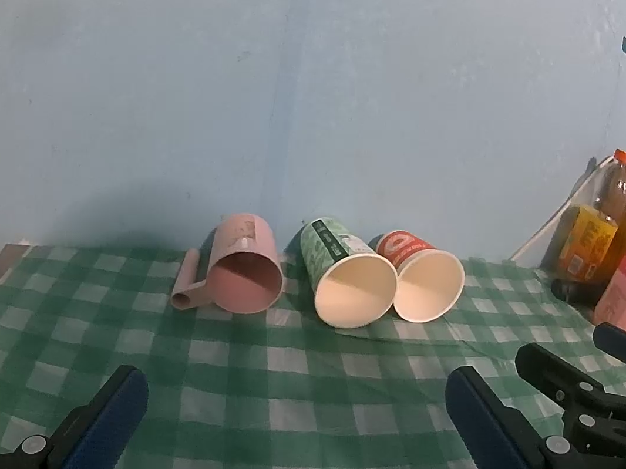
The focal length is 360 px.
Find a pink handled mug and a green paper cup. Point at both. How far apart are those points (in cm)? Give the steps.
Pink handled mug: at (243, 281), depth ≈ 37.6 cm
Green paper cup: at (354, 281), depth ≈ 37.9 cm
Offset across the image ≈ 11.7 cm
Depth offset = 37.9 − 37.6 = 0.3 cm
Distance = √(offset across the image² + depth offset²) = √(11.7² + 0.3²) = 11.7 cm
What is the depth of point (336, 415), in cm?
27.5
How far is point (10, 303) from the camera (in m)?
0.299
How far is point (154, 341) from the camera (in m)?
0.308
